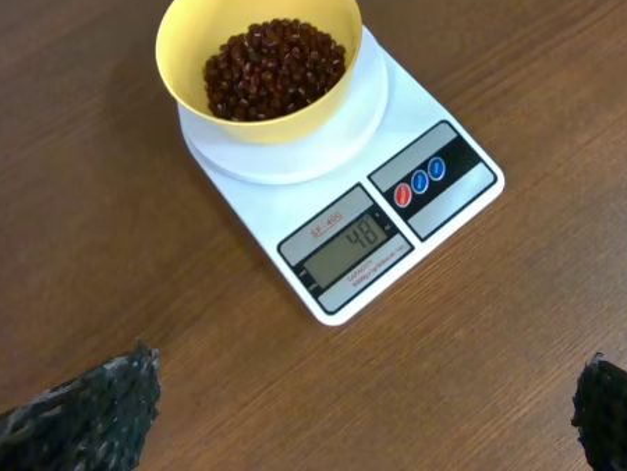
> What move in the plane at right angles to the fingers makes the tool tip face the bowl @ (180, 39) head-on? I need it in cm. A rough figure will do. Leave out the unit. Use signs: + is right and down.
-12, -5
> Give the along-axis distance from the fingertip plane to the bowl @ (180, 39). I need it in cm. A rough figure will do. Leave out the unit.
22
